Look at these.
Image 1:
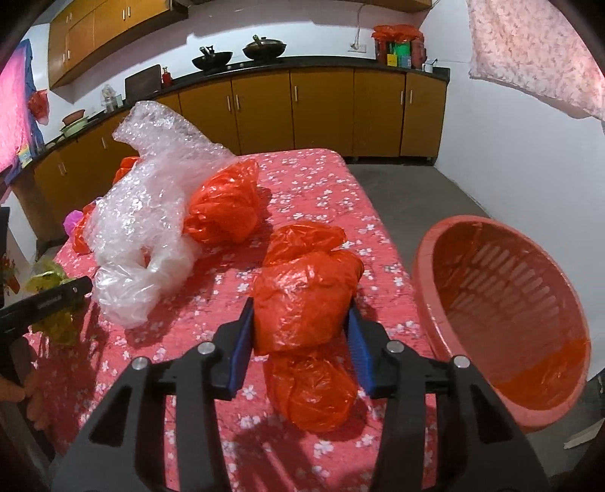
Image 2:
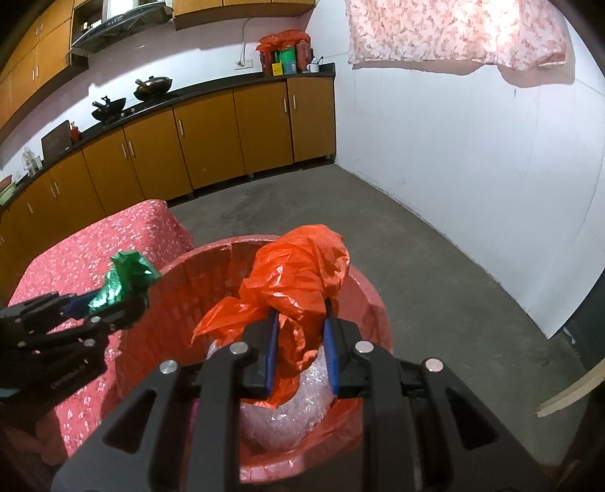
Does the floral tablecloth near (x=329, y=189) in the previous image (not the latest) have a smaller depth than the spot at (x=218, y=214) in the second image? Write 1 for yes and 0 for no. 1
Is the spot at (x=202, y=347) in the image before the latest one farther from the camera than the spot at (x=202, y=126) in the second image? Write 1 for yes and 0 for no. 0
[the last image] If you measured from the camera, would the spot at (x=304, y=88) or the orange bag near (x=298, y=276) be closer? The orange bag near (x=298, y=276).
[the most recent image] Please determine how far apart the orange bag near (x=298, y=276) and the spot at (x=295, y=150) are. 174.1 cm.
